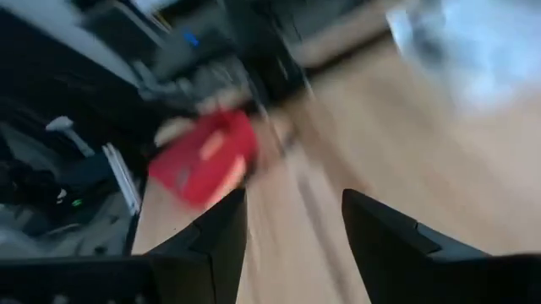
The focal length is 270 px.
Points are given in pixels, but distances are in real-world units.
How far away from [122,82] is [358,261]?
344.7cm

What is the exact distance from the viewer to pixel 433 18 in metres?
0.459

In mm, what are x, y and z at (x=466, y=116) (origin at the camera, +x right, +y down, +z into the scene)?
(257, -47, 366)

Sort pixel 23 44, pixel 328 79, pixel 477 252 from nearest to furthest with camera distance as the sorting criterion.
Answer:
pixel 477 252, pixel 328 79, pixel 23 44

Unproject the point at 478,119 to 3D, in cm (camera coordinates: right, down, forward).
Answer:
(26.7, -4.2, 35.6)

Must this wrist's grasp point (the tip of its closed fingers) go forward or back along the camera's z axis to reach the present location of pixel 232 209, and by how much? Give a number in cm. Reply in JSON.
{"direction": "back", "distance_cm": 2.6}

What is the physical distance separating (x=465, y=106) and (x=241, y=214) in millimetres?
406

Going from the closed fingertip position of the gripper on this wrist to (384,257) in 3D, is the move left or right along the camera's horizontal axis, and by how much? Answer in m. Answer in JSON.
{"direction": "right", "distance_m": 0.019}

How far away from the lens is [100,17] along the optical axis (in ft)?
5.697

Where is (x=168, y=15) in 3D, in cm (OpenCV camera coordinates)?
(-108.0, -137.0, 273.4)

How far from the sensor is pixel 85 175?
1591 mm

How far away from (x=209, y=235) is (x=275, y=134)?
464mm

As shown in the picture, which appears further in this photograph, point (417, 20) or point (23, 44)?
point (23, 44)

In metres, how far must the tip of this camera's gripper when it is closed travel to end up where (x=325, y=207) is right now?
0.272

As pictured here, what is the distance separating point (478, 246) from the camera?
26.3 centimetres

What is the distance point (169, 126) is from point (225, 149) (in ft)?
1.135

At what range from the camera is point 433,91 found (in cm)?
42.2

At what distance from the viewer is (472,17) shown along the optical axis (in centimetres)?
41.9

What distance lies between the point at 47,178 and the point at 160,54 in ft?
2.218

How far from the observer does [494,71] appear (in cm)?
38.0

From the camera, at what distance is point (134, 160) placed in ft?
1.986

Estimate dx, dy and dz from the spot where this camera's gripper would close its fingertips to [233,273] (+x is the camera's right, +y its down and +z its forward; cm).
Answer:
(-2.3, 1.8, -2.8)

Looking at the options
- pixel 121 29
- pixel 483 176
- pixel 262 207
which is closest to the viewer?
pixel 483 176

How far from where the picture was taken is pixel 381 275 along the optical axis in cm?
7.7

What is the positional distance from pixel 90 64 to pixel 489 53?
3314 millimetres

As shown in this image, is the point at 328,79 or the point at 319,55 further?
the point at 319,55
